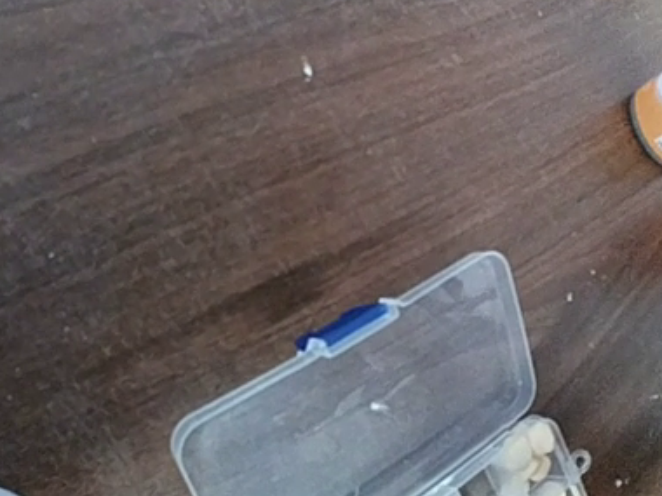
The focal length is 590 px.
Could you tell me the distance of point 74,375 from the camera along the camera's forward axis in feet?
0.555

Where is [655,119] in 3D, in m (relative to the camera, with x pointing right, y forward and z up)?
(0.183, 0.290, 0.070)

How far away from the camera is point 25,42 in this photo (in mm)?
191

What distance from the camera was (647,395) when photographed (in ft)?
0.843

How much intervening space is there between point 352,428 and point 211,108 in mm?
127

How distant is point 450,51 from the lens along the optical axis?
26.6 centimetres

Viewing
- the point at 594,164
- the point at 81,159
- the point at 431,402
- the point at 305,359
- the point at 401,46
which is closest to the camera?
the point at 305,359

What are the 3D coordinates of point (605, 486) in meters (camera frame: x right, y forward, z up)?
(0.127, 0.234, -0.107)

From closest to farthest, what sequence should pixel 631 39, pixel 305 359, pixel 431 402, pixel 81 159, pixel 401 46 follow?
1. pixel 305 359
2. pixel 81 159
3. pixel 431 402
4. pixel 401 46
5. pixel 631 39

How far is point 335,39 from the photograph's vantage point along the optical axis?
0.797 ft

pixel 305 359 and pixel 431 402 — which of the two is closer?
pixel 305 359

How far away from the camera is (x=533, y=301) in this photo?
243mm

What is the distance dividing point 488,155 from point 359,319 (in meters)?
0.120

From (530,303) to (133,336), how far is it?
0.162m

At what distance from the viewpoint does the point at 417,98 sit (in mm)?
250

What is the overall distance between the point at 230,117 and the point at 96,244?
2.75 inches

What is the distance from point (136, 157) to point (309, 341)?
90 millimetres

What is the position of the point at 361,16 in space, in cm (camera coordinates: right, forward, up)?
(1.6, 25.2, 10.4)

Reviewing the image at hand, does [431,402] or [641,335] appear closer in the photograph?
[431,402]

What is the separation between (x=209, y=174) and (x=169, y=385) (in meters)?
0.075

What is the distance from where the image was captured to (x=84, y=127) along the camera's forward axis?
0.629ft

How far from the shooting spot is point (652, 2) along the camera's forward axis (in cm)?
36.8
